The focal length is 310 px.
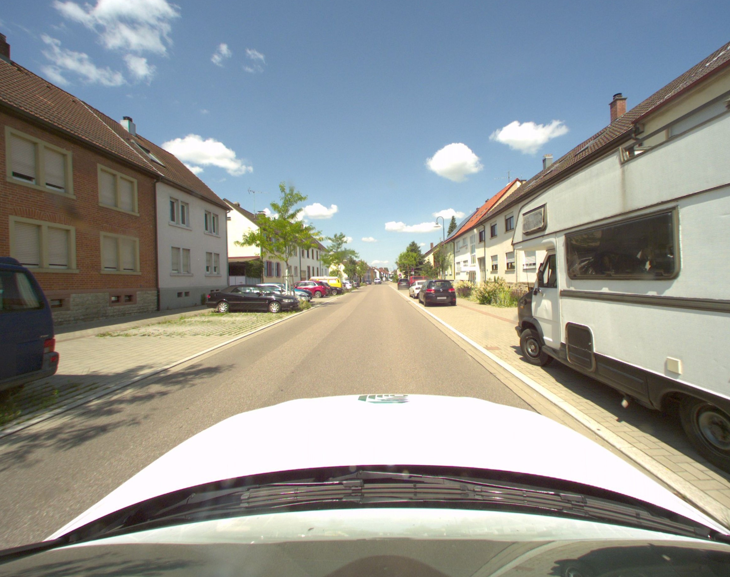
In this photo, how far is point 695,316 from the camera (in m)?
2.20

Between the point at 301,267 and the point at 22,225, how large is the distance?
3546cm

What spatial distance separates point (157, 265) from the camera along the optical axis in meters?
17.2

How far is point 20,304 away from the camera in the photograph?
177 inches

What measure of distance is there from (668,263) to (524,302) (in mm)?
3057

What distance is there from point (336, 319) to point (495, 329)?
609cm

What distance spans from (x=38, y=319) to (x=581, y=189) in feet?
23.4

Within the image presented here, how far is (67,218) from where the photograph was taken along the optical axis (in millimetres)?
12329

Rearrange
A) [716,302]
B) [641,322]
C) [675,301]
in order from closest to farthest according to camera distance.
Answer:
[716,302] < [675,301] < [641,322]

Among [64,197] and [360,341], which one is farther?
[64,197]

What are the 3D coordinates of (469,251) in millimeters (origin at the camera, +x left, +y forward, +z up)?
(-11911, 34143, 4140)

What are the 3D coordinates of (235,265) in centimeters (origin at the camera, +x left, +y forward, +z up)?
(1081, 2615, 194)

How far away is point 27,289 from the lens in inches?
173

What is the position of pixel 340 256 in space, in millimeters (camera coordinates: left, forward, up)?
(2948, 37258, 3854)

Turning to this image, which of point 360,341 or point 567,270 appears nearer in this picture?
point 567,270

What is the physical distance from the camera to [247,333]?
32.0 ft

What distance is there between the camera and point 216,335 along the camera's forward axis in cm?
941

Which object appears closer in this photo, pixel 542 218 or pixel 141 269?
pixel 542 218

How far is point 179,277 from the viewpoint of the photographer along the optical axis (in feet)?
62.1

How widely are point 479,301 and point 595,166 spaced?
16.0 meters

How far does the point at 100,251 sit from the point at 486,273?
27182 mm

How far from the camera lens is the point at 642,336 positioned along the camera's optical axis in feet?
8.81

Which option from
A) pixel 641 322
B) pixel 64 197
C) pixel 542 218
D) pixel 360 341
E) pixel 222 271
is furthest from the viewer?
pixel 222 271
